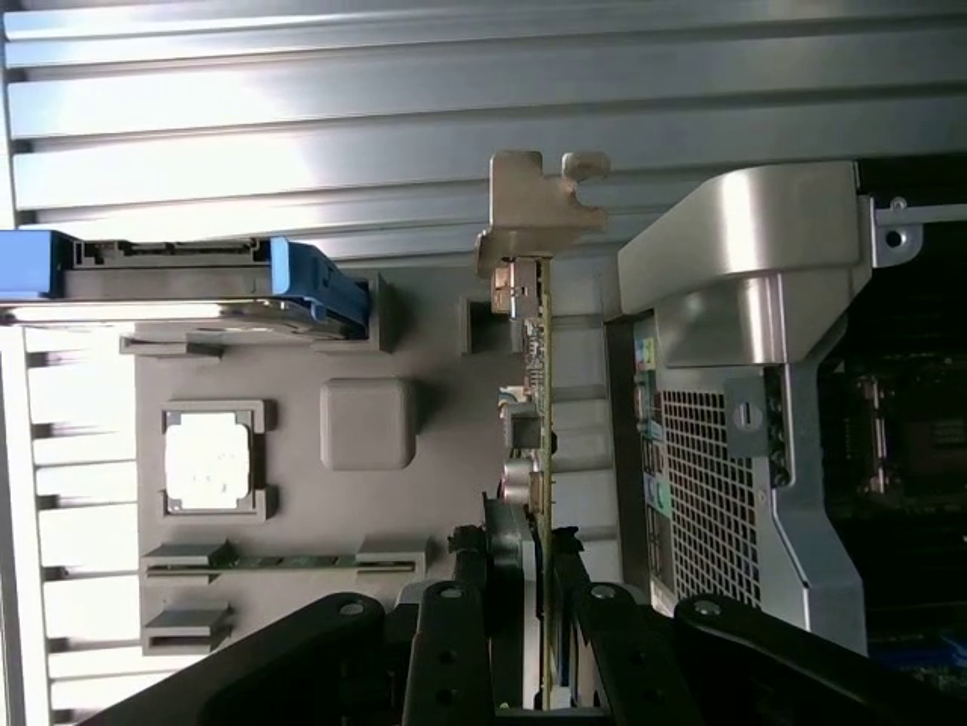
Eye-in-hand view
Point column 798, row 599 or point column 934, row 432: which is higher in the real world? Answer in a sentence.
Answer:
Of point column 798, row 599 and point column 934, row 432, point column 798, row 599 is higher.
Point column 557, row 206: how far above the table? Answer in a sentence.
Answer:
Relative to the table, the height of point column 557, row 206 is 201 millimetres.
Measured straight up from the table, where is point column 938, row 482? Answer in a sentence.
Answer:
Relative to the table, the height of point column 938, row 482 is 17 millimetres.
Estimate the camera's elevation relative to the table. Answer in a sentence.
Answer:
The camera is 331 millimetres above the table.
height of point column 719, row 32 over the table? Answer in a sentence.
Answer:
Measured up from the table, point column 719, row 32 is at 0 millimetres.
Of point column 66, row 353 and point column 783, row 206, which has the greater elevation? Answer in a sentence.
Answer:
The one that's higher is point column 783, row 206.
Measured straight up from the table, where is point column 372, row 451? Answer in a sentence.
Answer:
Relative to the table, the height of point column 372, row 451 is 143 millimetres.
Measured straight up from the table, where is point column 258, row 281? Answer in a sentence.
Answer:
Point column 258, row 281 is 154 millimetres above the table.
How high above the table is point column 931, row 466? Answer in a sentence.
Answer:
Relative to the table, the height of point column 931, row 466 is 17 millimetres.
